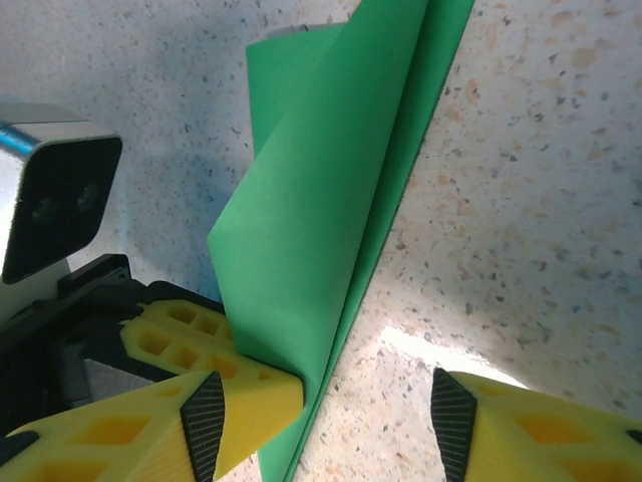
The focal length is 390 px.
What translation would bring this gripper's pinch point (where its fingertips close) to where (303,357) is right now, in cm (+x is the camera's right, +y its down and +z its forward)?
(-0.8, 0.4, 4.1)

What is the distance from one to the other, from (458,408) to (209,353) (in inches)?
3.26

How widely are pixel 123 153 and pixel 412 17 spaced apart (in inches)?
8.13

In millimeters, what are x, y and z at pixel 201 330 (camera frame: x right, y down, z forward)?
(-45, 32, 144)

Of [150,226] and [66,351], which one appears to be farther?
[150,226]

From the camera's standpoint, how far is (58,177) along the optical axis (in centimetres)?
10.9

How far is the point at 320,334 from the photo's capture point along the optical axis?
0.130m

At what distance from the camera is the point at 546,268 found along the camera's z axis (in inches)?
3.63

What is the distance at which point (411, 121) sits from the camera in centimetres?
10.9

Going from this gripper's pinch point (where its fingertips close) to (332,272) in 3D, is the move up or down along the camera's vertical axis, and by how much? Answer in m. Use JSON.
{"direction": "up", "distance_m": 0.026}

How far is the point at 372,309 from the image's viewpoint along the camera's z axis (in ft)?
0.418

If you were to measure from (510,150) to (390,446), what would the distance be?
9.8 centimetres

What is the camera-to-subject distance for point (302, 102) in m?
0.103

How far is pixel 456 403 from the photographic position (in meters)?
0.078

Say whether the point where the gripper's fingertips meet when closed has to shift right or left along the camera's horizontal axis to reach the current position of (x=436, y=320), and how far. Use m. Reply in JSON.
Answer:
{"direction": "right", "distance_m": 0.031}

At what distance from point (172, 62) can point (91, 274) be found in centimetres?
11.0

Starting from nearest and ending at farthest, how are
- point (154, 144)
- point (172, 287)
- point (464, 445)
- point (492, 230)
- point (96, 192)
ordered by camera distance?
point (464, 445), point (492, 230), point (96, 192), point (172, 287), point (154, 144)

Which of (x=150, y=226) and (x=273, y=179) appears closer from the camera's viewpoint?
(x=273, y=179)

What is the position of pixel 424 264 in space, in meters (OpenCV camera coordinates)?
(0.030, 0.006, 0.113)

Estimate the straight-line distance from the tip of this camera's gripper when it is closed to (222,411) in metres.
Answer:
0.026

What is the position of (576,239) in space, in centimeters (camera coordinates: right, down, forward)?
(5.7, -0.1, 8.7)

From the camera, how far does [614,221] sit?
8.3 cm

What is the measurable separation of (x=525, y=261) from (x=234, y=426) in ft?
0.310

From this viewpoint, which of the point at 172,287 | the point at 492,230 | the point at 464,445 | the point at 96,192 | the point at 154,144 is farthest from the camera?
the point at 154,144

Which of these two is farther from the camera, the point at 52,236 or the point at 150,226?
the point at 150,226

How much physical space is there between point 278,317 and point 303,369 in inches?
0.88

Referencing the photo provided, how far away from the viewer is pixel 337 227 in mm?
114
